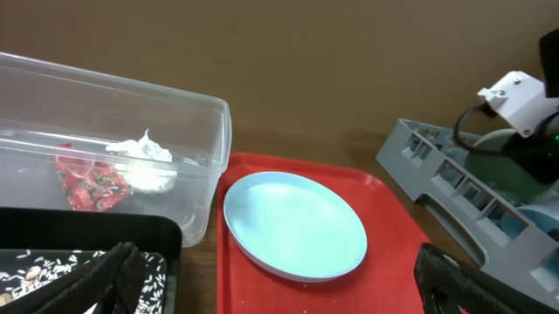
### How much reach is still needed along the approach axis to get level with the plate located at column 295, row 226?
Something like 22.2 cm.

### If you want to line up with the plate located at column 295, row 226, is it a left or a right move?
That's right.

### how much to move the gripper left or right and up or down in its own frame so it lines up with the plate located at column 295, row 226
Move the gripper 2.0 cm right and 17.1 cm down.

